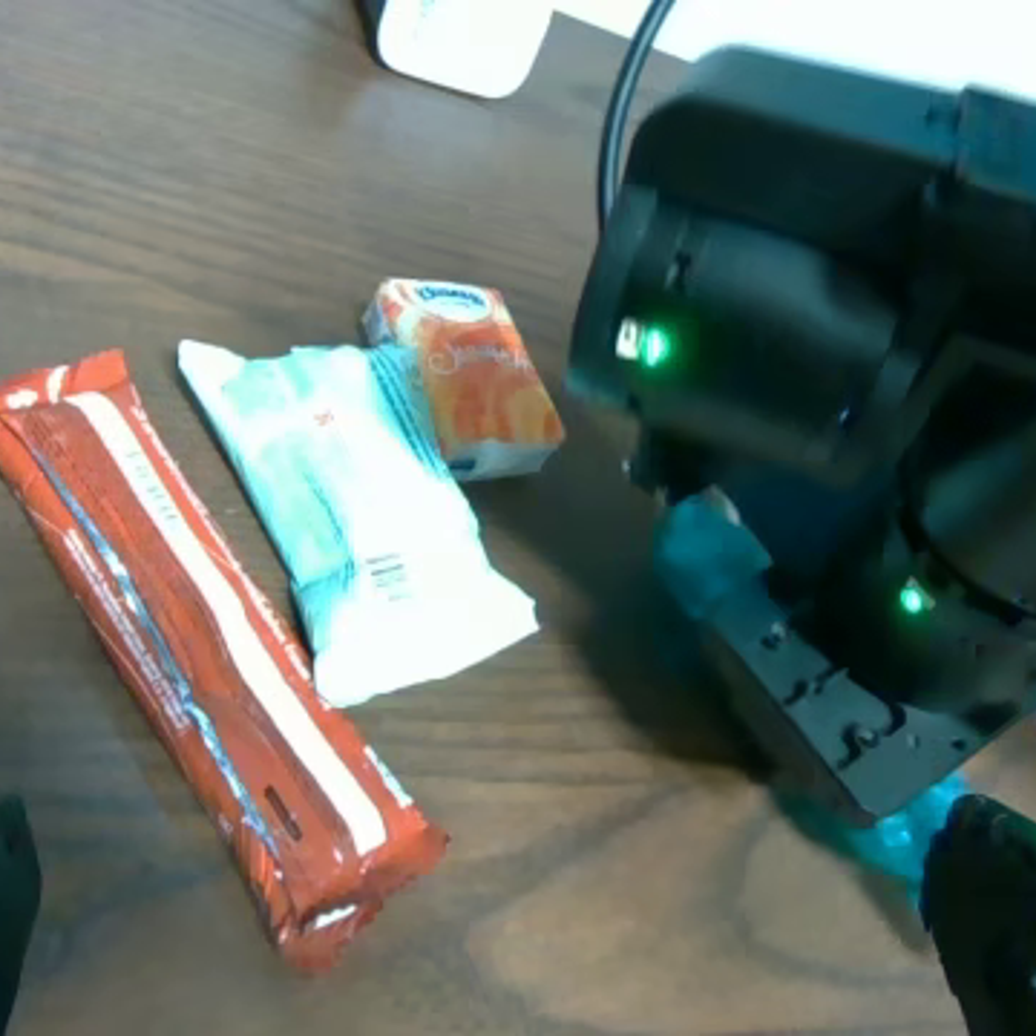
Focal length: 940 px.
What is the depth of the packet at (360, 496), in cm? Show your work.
Actual span: about 10.6 cm
Opposite edges: (298, 350), (438, 678)
Apparent span = sqrt((438 - 298)^2 + (678 - 350)^2) = 357 px
Distance from the camera = focal length * actual span / apparent span = 940 * 10.6 / 357 = 27.9 cm
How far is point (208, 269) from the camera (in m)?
0.34
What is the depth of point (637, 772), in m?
0.30
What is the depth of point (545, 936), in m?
0.25
